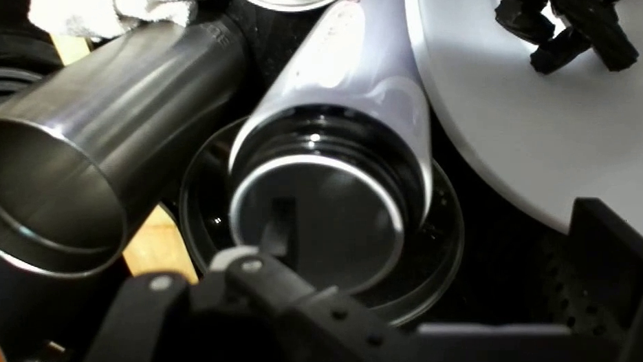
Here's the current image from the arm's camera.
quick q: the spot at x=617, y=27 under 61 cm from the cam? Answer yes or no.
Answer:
Yes.
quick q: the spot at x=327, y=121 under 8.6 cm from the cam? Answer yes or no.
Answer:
No.
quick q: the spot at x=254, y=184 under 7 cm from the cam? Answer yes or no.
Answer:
No.
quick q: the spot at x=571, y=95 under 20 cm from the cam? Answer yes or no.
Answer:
No.
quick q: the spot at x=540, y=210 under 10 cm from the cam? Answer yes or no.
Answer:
No.
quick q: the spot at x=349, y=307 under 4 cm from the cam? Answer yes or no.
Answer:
No.
